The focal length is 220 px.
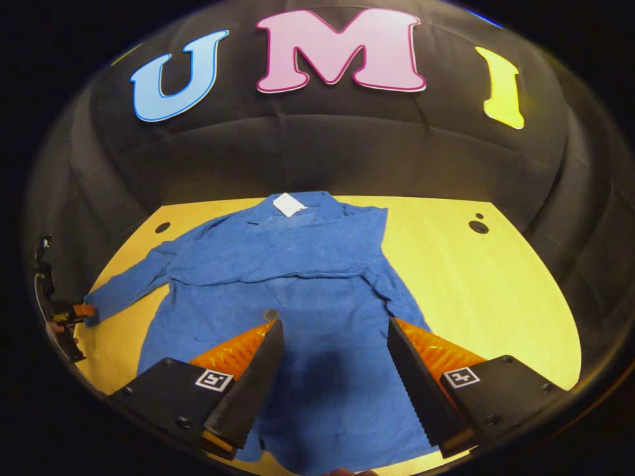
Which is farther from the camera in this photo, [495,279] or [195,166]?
[195,166]

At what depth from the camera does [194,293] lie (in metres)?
0.318

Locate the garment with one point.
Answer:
(294, 297)

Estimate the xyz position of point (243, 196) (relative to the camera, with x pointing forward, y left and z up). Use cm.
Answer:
(60.0, 22.4, 14.1)

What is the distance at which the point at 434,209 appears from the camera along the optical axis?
0.477m

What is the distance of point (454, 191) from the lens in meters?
0.492

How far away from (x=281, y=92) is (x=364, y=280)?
458 mm

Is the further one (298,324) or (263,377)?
(298,324)

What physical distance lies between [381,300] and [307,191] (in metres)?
0.394

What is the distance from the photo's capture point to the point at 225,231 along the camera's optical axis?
1.559 feet

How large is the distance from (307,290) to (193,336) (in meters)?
0.201

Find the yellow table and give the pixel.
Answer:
(486,291)

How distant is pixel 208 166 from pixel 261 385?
603 mm

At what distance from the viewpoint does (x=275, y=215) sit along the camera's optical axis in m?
0.511

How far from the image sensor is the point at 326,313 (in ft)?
0.913

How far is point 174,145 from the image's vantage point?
445 millimetres

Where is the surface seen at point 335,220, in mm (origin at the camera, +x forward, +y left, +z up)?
(446, -37, 42)

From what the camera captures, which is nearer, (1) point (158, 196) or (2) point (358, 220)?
(2) point (358, 220)

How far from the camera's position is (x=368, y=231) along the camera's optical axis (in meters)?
0.402
